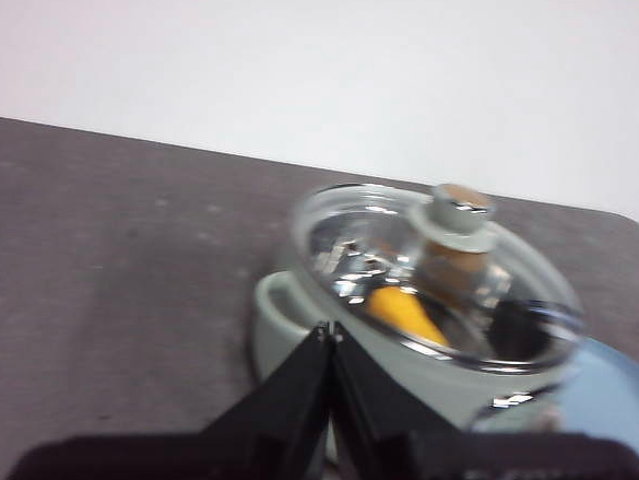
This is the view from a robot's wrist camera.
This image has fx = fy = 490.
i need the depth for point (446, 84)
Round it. approx. 87 cm
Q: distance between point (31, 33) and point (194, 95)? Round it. approx. 22 cm
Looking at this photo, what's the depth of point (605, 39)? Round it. approx. 89 cm
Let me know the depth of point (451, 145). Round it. approx. 95 cm
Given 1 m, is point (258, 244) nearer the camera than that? yes
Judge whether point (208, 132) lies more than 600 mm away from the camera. yes
